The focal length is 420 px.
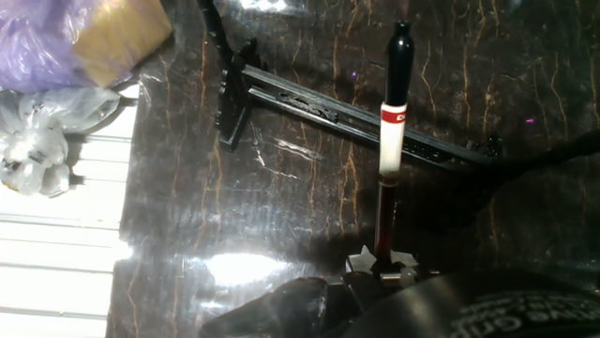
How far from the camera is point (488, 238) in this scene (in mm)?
454

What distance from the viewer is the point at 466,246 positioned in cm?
45.2

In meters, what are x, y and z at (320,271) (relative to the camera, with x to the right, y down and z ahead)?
(0.015, 0.104, 0.442)

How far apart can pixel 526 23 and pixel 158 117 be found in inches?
17.00

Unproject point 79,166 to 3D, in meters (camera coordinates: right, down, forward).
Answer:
(-0.241, -0.005, 0.453)

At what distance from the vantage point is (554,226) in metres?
0.458

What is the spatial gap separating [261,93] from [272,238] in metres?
0.153

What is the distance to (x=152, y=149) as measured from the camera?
0.457 m

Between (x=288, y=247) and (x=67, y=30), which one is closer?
(x=67, y=30)

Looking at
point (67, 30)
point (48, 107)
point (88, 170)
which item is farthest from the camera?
point (88, 170)

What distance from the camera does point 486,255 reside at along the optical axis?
17.75 inches

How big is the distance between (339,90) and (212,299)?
261 mm

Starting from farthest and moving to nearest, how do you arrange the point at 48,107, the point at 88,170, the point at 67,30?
the point at 88,170
the point at 48,107
the point at 67,30

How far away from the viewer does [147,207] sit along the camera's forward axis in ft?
1.468

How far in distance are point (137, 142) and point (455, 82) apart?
35.7cm

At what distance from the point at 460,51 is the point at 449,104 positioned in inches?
2.57

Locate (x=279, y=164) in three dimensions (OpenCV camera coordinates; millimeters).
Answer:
(-28, -8, 459)

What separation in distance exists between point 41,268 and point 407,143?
1.259 ft

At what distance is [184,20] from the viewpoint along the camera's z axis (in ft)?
1.582

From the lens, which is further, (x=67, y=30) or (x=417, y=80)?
(x=417, y=80)

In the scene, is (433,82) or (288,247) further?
(433,82)

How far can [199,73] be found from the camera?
472 mm

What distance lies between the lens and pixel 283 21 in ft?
1.591
